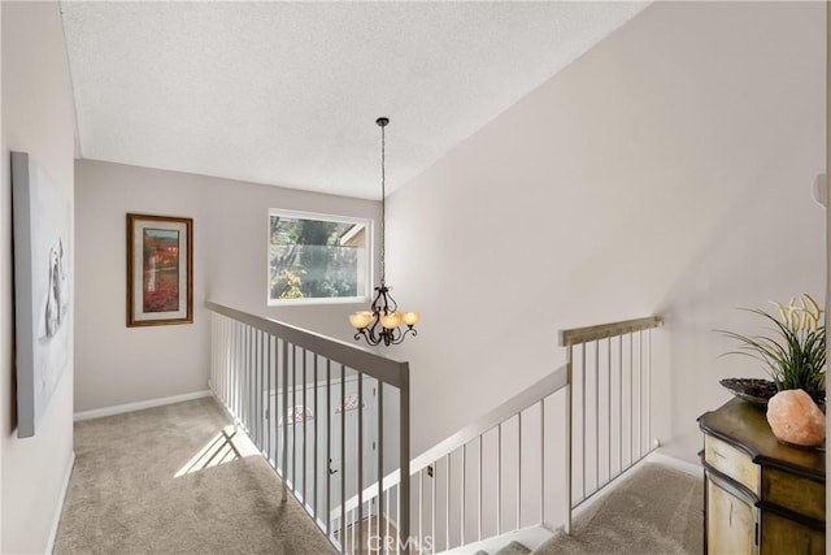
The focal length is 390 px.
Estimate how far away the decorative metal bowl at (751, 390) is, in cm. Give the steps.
Opposite edges: (719, 381), (773, 395)
Actual size ~ 22.9 cm
Size in pixels = sqrt((773 - 719)**2 + (395 - 381)**2) = 56 px
Distance = focal length * actual size / size in pixels = 390 * 22.9 / 56 = 159.5 cm
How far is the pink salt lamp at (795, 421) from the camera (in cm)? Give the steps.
Opposite edges: (766, 418), (825, 418)
Actual size ~ 17.1 cm
Size in pixels = 825 - 766 = 59 px
Distance = focal length * actual size / size in pixels = 390 * 17.1 / 59 = 113.0 cm
